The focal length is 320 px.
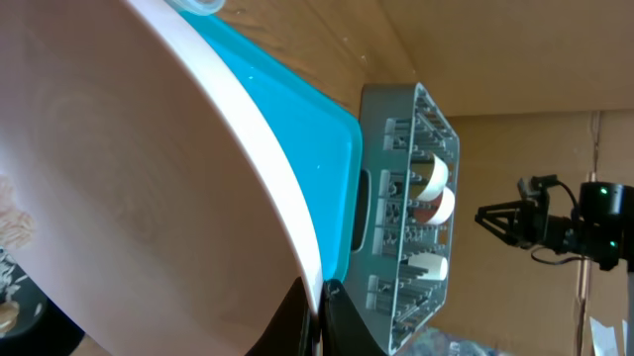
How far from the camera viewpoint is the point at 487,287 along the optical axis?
1.06 meters

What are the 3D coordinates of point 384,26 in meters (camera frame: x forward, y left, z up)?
(0.693, -0.145, 0.331)

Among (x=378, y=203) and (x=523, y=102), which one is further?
(x=523, y=102)

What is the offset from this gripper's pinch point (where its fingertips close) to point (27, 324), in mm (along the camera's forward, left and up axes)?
(111, 187, -61)

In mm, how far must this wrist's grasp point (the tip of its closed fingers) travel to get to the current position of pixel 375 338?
526

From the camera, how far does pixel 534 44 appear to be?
72.5 cm

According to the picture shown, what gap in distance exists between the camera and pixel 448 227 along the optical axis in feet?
3.14

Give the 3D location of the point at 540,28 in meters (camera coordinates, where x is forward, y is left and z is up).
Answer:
(0.667, -0.466, 0.317)

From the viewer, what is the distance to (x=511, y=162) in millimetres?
1092

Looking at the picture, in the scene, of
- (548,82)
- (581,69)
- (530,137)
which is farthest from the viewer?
(530,137)

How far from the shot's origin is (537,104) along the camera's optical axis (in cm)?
102.7

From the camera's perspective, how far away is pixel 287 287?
106 millimetres

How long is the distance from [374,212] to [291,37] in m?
0.32

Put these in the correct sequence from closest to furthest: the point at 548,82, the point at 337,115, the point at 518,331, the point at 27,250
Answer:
the point at 27,250
the point at 337,115
the point at 548,82
the point at 518,331

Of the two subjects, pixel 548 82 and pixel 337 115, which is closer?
pixel 337 115

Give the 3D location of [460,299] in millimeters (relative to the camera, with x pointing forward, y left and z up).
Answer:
(1088, -484, -409)

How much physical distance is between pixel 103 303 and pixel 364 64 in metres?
0.58

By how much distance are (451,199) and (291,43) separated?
55.5 centimetres

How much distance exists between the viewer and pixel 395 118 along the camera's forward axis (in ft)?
1.92

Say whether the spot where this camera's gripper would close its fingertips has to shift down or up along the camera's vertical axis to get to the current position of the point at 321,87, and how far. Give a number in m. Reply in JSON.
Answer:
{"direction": "up", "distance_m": 0.176}

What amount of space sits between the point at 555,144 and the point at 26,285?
4.238 ft

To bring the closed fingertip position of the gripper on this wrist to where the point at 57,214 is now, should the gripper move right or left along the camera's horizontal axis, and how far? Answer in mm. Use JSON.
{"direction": "left", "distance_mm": 116}

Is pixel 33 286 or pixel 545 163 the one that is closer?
pixel 33 286

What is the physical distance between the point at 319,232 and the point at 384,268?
0.466ft

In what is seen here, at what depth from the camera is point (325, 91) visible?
508mm

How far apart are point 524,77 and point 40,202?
104.2cm

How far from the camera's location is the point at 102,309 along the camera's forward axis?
0.16 metres
